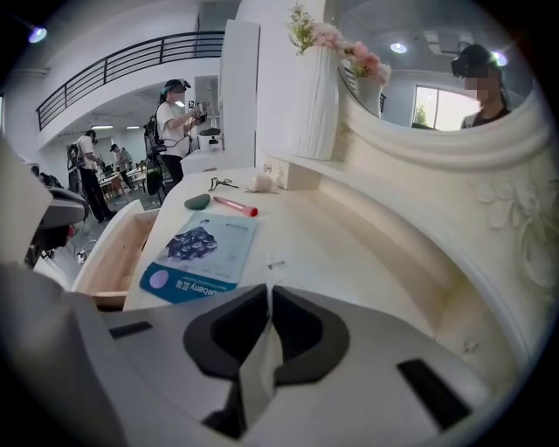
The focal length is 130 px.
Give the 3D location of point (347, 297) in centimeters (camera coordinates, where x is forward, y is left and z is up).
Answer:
(11.4, -7.6, -7.6)

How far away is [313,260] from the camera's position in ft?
0.502

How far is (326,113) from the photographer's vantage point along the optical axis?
7.77 inches

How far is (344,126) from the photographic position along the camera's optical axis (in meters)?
0.223

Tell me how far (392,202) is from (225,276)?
0.639ft

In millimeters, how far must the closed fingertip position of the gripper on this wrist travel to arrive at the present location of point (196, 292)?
68

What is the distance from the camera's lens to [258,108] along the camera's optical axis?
0.773 metres

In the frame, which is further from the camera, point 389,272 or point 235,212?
point 235,212

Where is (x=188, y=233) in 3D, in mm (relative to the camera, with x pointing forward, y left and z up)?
(175, 124, -16)

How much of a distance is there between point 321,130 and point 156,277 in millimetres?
345

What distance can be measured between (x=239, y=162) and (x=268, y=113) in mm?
480

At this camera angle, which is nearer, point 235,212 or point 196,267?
point 196,267

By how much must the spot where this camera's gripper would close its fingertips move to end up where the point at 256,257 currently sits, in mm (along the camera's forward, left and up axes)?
(46, 12, 11)

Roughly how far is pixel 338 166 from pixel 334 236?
130 millimetres

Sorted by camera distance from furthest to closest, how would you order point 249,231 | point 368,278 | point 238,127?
point 238,127 > point 249,231 > point 368,278

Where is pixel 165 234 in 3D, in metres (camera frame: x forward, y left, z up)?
(0.177, 0.171, -0.019)

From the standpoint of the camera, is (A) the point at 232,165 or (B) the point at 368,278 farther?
(A) the point at 232,165

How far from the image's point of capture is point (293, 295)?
0.294ft

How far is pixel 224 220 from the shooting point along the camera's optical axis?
8.12 inches

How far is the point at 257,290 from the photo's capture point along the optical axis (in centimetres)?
9.9

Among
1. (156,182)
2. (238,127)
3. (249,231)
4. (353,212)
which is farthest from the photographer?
(156,182)

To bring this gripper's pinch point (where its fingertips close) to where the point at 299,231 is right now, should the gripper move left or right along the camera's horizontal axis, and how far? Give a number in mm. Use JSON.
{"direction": "right", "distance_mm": 47}

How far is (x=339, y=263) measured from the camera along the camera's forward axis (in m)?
0.151

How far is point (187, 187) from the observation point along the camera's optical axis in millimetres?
342

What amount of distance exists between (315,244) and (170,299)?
183 mm

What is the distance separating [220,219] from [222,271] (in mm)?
99
